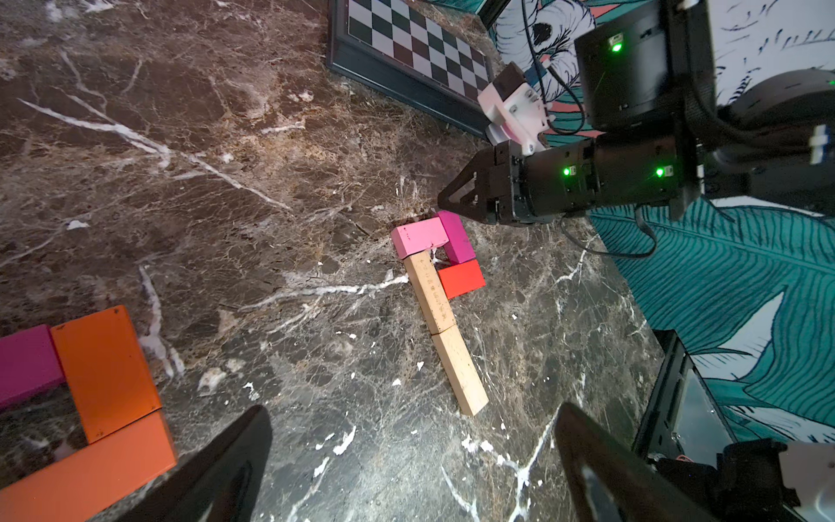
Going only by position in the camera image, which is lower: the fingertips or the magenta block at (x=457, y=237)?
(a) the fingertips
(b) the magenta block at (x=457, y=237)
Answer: (a)
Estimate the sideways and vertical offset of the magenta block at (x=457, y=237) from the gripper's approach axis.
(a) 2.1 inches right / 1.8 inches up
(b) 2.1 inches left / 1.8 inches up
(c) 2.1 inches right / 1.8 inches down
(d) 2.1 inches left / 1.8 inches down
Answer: (c)
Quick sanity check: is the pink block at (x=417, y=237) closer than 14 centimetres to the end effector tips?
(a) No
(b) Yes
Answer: (a)
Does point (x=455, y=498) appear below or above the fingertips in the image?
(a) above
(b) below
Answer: (b)
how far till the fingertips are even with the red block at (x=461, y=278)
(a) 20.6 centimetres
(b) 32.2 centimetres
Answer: (a)
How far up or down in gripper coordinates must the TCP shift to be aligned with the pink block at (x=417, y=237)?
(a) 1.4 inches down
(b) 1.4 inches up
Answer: (a)
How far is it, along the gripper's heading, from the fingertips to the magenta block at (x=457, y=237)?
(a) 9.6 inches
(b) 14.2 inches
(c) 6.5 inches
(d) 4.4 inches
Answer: (a)
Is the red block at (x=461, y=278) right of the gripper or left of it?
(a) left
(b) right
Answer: (b)
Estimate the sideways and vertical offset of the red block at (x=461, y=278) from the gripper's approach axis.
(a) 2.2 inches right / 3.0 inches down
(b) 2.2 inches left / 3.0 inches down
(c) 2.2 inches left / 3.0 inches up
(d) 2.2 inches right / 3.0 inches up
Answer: (a)
